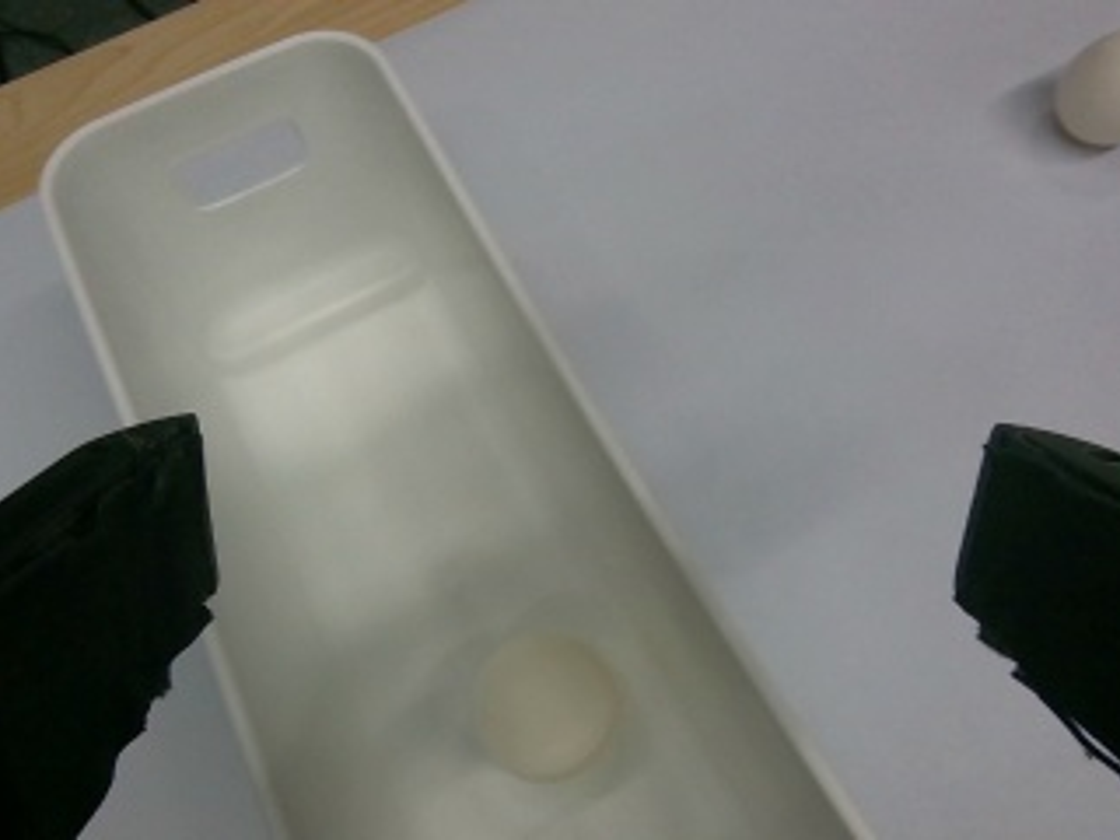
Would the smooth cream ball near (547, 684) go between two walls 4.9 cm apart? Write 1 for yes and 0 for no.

1

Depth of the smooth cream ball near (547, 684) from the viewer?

21 cm

